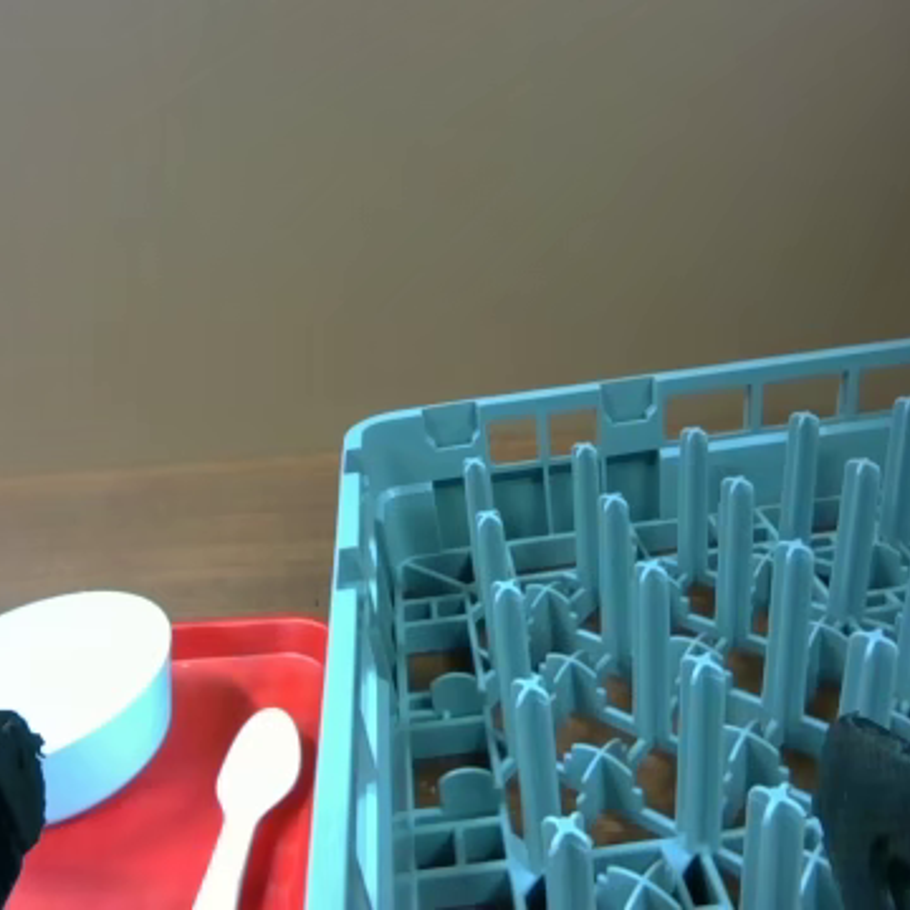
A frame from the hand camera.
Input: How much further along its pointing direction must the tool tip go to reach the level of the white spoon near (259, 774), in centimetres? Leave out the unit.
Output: 18.0
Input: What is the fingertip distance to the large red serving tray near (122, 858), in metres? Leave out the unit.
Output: 0.283
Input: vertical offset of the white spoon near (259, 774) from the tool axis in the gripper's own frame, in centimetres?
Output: 19.0 down
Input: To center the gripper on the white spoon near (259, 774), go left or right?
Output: left
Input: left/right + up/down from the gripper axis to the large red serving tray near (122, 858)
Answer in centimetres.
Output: 12.0 left / 20.6 down
